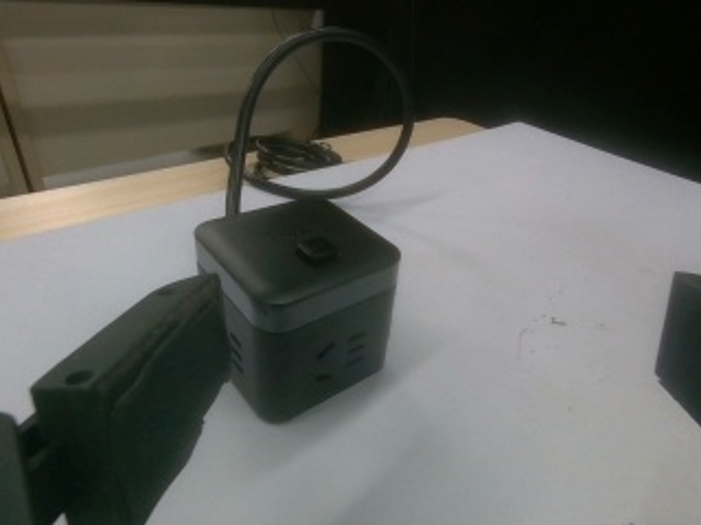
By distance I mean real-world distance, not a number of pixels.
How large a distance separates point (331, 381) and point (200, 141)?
1542 millimetres

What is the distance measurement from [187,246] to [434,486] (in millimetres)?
188

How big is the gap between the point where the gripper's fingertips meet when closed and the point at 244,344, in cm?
8.1

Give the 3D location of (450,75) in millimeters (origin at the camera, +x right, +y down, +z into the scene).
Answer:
(224, -420, 1047)

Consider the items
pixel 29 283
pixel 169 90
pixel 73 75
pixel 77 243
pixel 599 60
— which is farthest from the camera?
pixel 169 90

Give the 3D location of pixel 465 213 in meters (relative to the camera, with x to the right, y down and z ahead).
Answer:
(0.084, -0.036, 0.339)

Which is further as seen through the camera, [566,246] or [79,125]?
[79,125]

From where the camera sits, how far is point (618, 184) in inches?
16.37

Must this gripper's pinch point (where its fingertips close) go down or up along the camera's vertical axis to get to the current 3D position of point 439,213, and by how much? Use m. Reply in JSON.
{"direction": "up", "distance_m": 0.043}

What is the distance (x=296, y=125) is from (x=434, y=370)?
1.701 metres

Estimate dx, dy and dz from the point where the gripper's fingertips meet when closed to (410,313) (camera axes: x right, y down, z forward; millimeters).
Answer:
(10, 18, 126)

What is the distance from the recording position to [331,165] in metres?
0.402

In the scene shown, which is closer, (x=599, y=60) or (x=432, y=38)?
(x=599, y=60)

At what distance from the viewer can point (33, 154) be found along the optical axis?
1297 mm

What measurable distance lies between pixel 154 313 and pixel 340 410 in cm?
12.5

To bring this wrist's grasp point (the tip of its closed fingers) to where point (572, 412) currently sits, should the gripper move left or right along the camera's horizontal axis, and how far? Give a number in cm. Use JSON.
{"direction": "right", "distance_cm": 7.2}

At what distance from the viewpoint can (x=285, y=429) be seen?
0.579 ft

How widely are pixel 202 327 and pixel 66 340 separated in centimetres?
16.2

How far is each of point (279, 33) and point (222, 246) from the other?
5.270 ft

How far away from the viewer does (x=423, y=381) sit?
20.0 cm

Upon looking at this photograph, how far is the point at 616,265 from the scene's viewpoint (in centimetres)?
29.3

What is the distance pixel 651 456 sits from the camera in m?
0.173

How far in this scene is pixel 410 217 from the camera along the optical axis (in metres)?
0.327

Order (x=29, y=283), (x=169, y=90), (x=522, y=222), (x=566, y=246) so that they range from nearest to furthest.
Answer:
(x=29, y=283) < (x=566, y=246) < (x=522, y=222) < (x=169, y=90)

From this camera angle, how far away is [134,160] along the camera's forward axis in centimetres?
148.1

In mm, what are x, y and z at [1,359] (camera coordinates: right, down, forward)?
(-136, 38, 199)

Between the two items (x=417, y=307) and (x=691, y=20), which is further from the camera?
(x=691, y=20)
